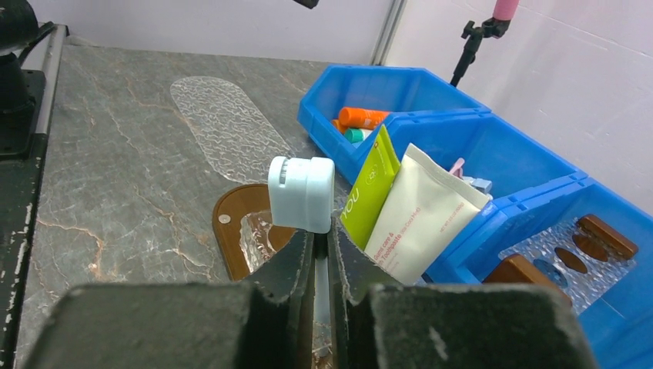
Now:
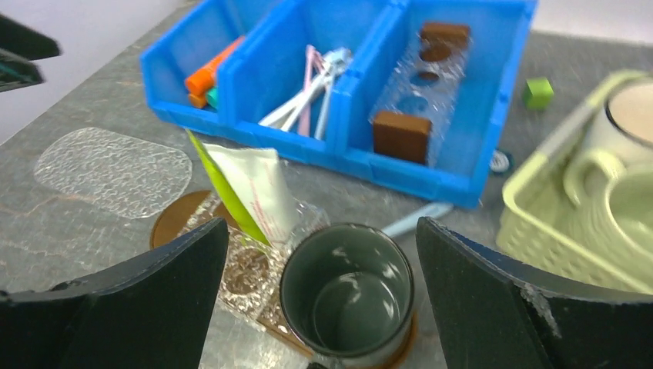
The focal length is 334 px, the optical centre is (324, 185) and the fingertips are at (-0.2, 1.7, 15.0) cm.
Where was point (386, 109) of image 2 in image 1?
[525, 257]
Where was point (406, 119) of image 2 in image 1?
[543, 279]
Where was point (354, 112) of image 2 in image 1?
[495, 237]
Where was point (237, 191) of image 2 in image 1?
[386, 210]
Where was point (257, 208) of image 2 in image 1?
[391, 243]
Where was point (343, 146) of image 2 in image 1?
[461, 259]
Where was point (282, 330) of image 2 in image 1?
out of view
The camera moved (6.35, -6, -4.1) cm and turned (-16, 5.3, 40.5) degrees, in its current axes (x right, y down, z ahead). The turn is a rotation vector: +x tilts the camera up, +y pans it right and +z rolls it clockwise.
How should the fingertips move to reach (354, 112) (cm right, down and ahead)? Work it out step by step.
Same point in image 1: (495, 237)
Lens distortion: small
Without the rotation = (495, 237) rotated by (16, -5.3, -40.5) degrees = (427, 37)
Parallax in y = 37 - 112 = -75 px
Pixels from centre = 37 - 185 = -148 px
Depth = (focal length * move down - pixels from centre * move ahead) / parallax = (334 * (-6) - (-148) * (-4.1)) / (-75) = (-2004 - 606.8) / (-75) = -2610.8 / (-75) = 34.8 cm
Right of the camera = (x - centre x) * depth / focal length = (354 - 324) * 34.8 / 334 = 3.1 cm
Down from the camera = (y - centre y) * depth / focal length = (112 - 185) * 34.8 / 334 = -7.6 cm
Offset = (right, down, depth) - fingertips = (3.1, -7.6, 34.8) - (-0.2, 1.7, 15.0) = (3.3, -9.3, 19.8) cm
Between the fingers? no
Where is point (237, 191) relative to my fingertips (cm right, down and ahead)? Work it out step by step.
Same point in image 1: (386, 210)
Lens distortion: small
Without the rotation = (386, 210) rotated by (16, -5.3, -40.5) degrees = (327, 87)
Parallax in y = 87 - 191 = -104 px
Pixels from centre = 87 - 185 = -98 px
Depth = (focal length * move down - pixels from centre * move ahead) / parallax = (334 * (-6) - (-98) * (-4.1)) / (-104) = (-2004 - 401.8) / (-104) = -2405.8 / (-104) = 23.1 cm
Right of the camera = (x - centre x) * depth / focal length = (237 - 324) * 23.1 / 334 = -6.0 cm
Down from the camera = (y - centre y) * depth / focal length = (191 - 185) * 23.1 / 334 = 0.4 cm
Offset = (right, down, depth) - fingertips = (-6.0, 0.4, 23.1) - (-0.2, 1.7, 15.0) = (-5.8, -1.3, 8.1) cm
Between the fingers? no
